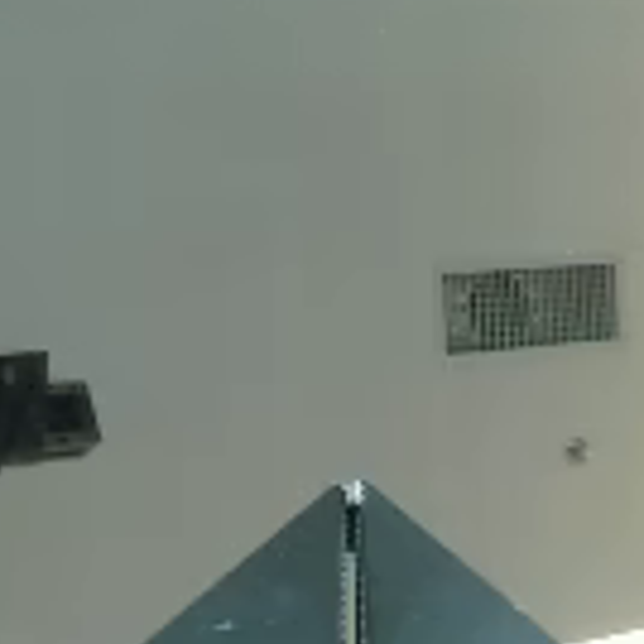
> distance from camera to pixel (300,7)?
It's roughly 42.7 centimeters from the lens.
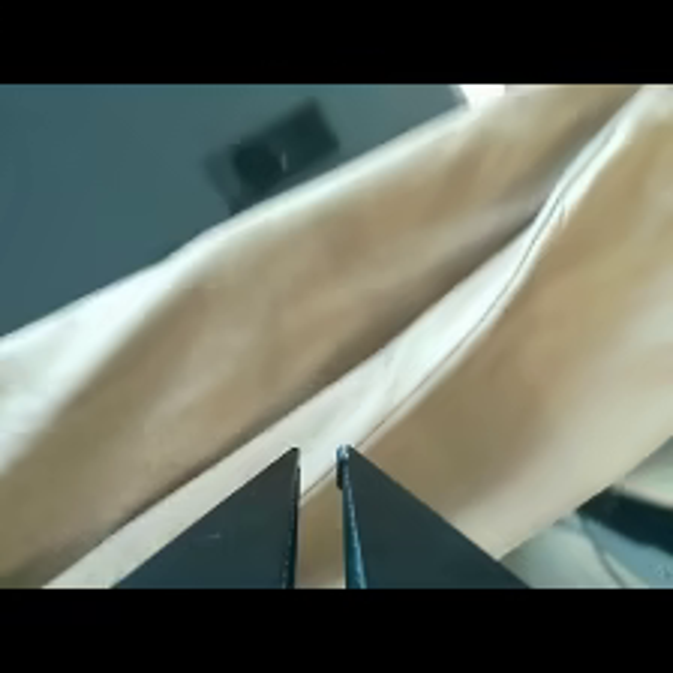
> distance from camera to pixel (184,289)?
It's roughly 22.0 centimeters from the lens.
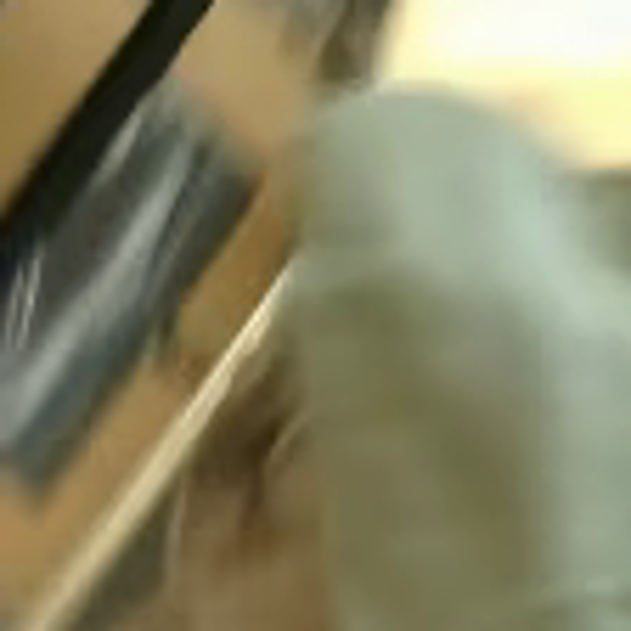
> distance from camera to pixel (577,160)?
It's roughly 55.5 centimeters from the lens.
